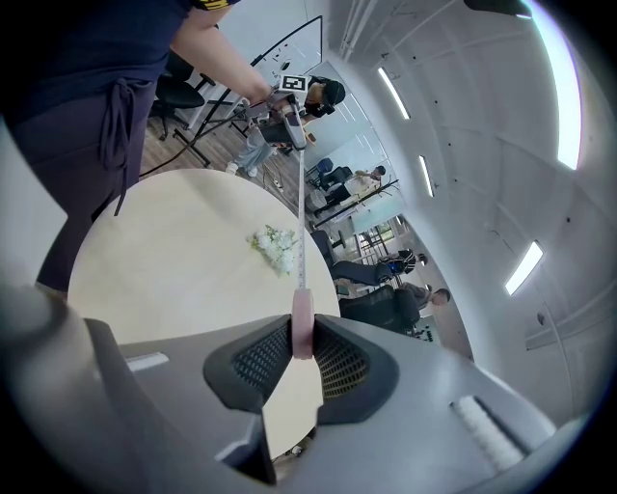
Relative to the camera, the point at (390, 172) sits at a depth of 397.4cm.
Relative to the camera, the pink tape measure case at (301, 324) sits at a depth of 9.7cm.
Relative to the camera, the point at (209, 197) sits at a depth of 40.7cm.
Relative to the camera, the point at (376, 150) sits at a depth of 367.6cm.
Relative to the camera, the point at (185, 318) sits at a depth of 24.1cm.
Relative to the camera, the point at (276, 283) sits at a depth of 49.5cm.
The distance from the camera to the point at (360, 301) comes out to 134.1cm.
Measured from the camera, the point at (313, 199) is 275.0cm away.
